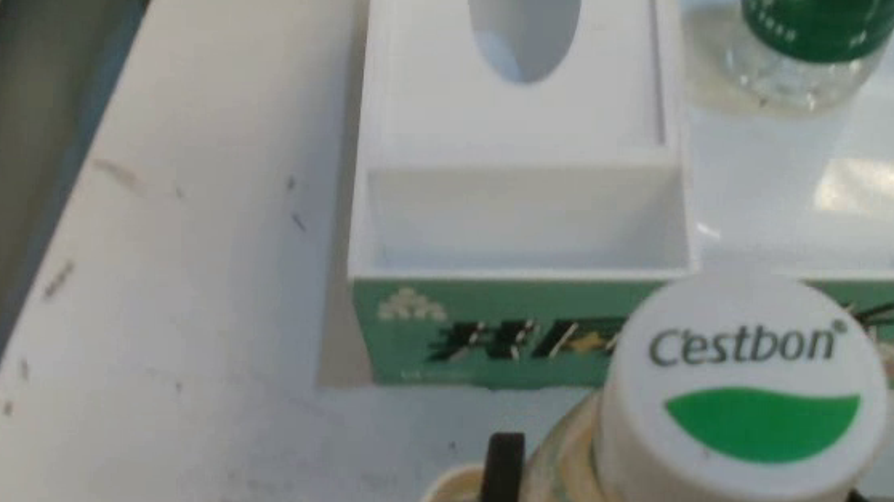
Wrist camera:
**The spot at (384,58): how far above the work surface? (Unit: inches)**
2.9 inches

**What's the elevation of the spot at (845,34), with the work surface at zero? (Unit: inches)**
2.0 inches

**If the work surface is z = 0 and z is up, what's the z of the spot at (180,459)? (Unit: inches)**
0.0 inches

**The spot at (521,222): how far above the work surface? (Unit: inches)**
2.1 inches

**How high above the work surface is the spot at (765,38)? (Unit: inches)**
1.6 inches

